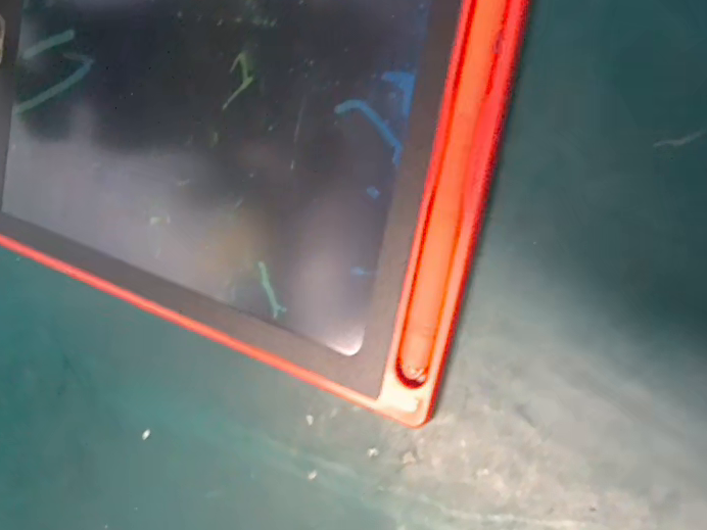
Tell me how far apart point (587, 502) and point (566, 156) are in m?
0.081

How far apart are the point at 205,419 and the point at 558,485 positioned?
0.118m

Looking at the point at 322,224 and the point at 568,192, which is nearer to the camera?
the point at 568,192

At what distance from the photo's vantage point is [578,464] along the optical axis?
172mm

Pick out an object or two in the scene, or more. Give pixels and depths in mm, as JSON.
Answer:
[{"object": "tablet", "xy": [228, 105], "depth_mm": 223}]

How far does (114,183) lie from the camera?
250mm

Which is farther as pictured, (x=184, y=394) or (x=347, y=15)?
(x=184, y=394)

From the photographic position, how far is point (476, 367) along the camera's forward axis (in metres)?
0.185

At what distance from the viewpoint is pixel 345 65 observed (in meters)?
0.201

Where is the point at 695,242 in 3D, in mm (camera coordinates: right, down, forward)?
(79, -5, 158)

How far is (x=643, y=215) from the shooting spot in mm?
163

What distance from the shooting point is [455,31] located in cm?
18.4

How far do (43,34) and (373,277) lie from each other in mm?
165

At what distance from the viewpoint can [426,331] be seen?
0.626 feet

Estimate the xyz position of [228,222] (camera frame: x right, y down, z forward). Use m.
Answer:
(-0.041, -0.013, 0.225)

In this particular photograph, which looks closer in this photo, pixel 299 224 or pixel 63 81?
pixel 299 224

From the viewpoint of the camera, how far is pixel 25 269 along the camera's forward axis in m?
0.277

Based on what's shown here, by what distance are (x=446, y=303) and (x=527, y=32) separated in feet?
0.224
